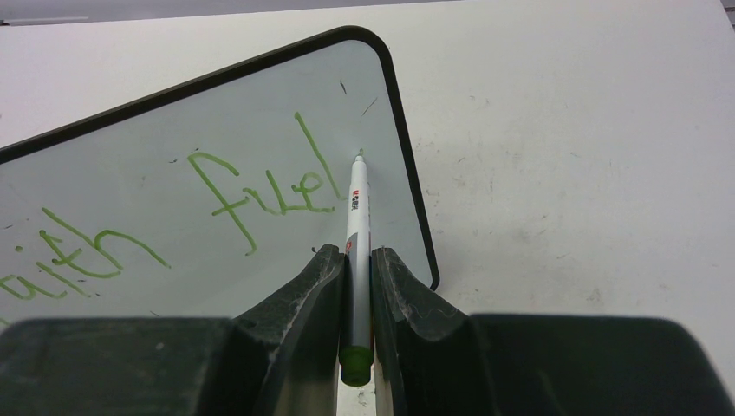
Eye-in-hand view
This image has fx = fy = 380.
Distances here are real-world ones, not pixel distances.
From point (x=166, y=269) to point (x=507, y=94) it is 36 cm.
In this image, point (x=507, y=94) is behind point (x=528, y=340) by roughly 37 cm.
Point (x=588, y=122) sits 37 cm from the camera.
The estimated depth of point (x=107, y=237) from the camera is 20 cm.
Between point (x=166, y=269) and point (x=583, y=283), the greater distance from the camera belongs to point (x=583, y=283).
